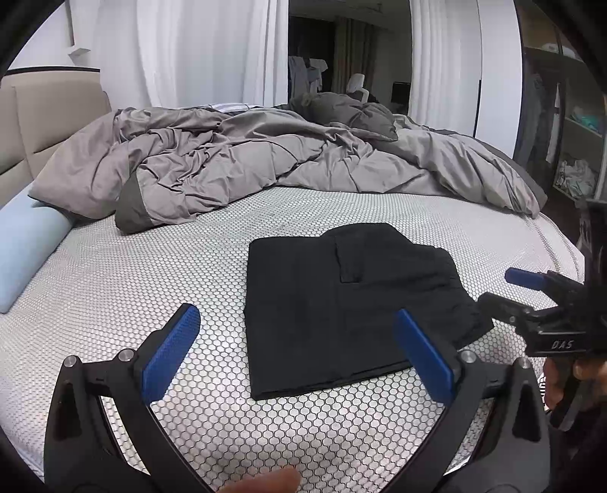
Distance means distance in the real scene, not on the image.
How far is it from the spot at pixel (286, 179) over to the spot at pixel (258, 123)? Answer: I get 24.0cm.
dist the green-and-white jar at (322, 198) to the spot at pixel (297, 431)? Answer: I don't see the green-and-white jar anywhere in the frame.
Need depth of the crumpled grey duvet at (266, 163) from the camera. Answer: That's 72.7cm.
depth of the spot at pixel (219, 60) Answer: Roughly 124.8cm.
